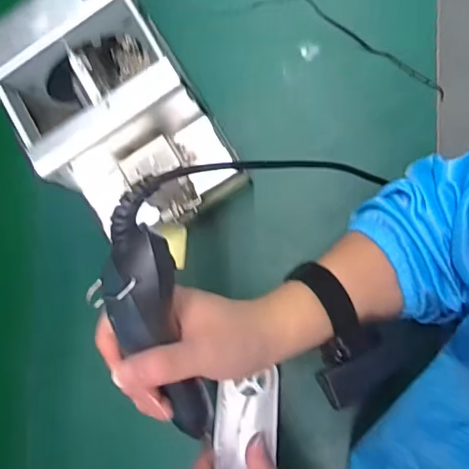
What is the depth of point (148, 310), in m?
0.30
